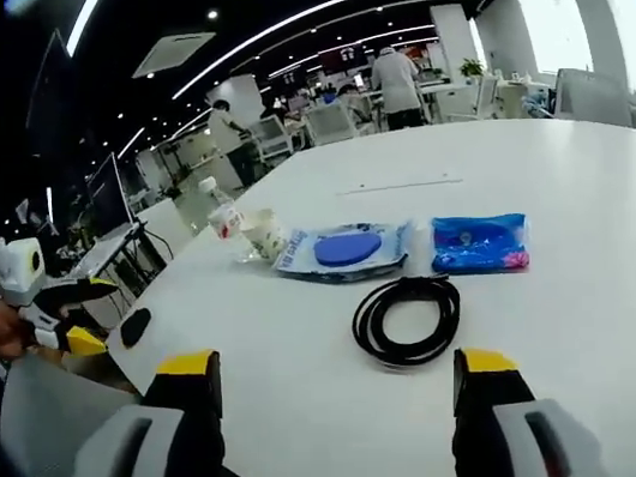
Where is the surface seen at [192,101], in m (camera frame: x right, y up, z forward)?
(-2.946, 3.186, 4.752)

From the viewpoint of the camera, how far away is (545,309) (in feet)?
0.578

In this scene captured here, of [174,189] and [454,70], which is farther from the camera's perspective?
[174,189]

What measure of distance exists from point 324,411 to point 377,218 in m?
0.333

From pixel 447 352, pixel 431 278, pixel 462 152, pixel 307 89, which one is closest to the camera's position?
pixel 447 352

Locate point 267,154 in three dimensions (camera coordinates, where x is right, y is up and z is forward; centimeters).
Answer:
(-65.5, 107.4, 306.5)

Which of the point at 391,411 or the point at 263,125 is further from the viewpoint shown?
the point at 263,125

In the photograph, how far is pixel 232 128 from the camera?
3.229 metres

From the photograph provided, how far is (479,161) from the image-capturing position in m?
0.502

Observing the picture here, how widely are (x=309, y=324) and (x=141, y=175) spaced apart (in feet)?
20.150

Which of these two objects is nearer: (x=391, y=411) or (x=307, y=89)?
(x=391, y=411)

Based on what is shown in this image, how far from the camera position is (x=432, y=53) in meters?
3.927

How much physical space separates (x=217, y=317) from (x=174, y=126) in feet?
20.015

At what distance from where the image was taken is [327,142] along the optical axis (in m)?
2.477

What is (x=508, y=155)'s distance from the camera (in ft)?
1.591

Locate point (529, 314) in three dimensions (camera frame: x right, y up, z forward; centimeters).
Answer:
(21.5, -7.7, 18.3)

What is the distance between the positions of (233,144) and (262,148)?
0.649 metres

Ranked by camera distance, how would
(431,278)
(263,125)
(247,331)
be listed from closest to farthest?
(431,278) → (247,331) → (263,125)

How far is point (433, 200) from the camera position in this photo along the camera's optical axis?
42.9cm

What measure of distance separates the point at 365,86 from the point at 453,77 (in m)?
2.589

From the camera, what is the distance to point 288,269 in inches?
15.41

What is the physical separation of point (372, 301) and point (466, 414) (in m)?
0.220

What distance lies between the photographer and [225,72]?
15.045 feet
